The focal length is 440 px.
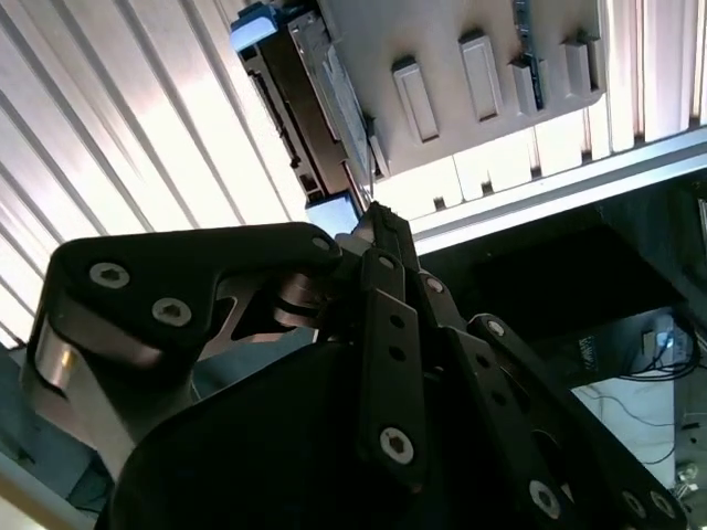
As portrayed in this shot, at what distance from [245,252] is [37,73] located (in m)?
0.32

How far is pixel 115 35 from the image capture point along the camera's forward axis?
293 mm

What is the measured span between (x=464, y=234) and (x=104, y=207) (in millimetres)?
303

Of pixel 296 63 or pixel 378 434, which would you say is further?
pixel 296 63

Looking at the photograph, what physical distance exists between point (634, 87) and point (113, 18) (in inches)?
14.38

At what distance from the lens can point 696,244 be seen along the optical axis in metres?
1.29

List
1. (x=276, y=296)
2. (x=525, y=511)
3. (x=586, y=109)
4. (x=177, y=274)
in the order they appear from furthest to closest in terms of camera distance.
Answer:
(x=586, y=109) → (x=276, y=296) → (x=177, y=274) → (x=525, y=511)

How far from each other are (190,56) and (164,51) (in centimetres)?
1.8

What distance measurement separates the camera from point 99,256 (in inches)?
3.04

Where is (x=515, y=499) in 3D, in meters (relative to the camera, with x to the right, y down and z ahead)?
(0.023, 0.034, 0.062)

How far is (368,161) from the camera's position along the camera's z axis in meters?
0.24

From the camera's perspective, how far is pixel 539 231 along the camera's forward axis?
128.2cm

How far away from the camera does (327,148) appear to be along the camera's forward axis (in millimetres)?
179

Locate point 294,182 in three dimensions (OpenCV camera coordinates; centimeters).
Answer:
(-4.6, -6.4, 35.2)

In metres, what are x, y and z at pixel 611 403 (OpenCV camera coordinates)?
(0.834, 0.455, 1.394)

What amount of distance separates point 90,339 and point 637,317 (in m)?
1.14

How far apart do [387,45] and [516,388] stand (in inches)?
10.12

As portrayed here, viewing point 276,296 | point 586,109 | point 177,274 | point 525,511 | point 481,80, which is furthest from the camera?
point 586,109

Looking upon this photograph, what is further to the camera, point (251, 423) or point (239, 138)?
point (239, 138)

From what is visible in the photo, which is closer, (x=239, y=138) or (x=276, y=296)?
(x=276, y=296)

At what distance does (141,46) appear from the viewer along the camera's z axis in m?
0.30

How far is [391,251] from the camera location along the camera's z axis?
13.4 centimetres

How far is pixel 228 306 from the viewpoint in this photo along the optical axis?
0.10 meters
